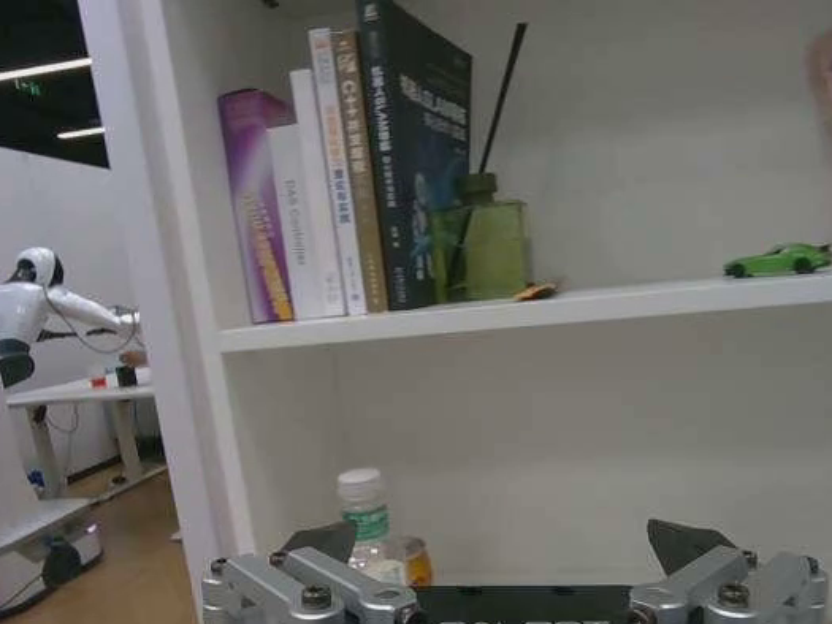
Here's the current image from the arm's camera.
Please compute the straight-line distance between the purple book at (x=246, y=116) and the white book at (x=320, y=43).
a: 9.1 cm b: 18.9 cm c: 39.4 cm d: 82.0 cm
a
